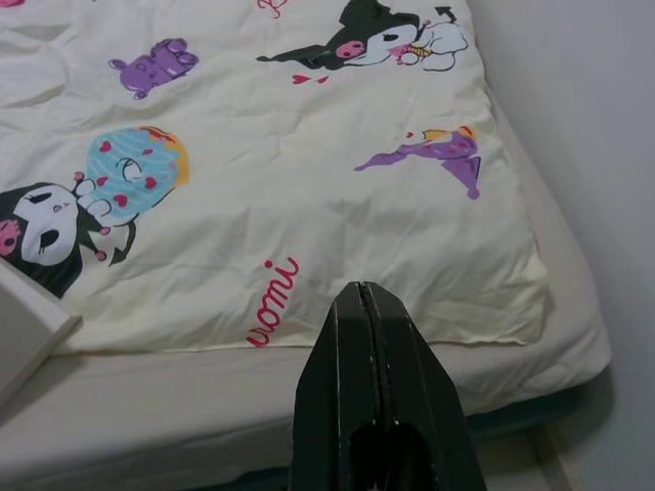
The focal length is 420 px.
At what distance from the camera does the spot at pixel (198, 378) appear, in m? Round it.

around 0.39 m

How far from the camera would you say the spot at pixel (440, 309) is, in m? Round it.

around 0.40 m

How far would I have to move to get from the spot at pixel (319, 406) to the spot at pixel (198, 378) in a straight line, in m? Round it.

around 0.36 m

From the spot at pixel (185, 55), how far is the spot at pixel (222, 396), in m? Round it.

around 0.45 m

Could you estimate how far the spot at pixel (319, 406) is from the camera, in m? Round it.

around 0.07 m

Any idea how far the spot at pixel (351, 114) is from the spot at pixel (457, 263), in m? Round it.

around 0.22 m

